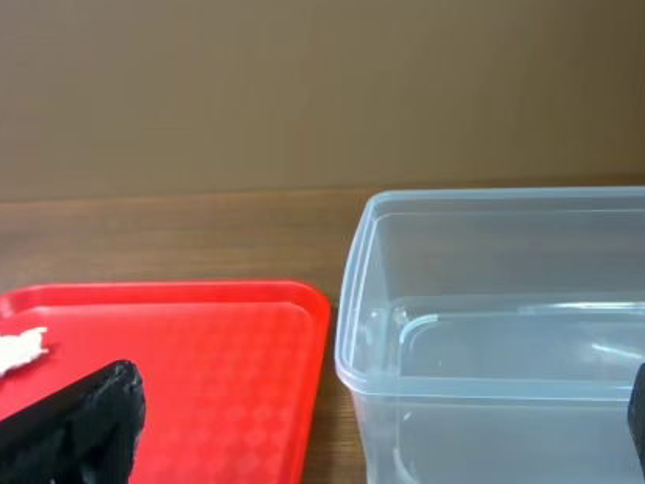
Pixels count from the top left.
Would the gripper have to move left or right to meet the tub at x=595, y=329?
right

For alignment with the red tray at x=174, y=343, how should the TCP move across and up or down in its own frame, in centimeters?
left: 15.9 cm, down: 18.2 cm

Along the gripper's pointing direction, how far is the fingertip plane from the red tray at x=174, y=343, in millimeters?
224 mm

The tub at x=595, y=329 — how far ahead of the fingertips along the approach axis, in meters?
0.228 m

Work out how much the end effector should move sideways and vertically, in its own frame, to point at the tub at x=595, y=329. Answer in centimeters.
right: 15.2 cm, down: 17.0 cm

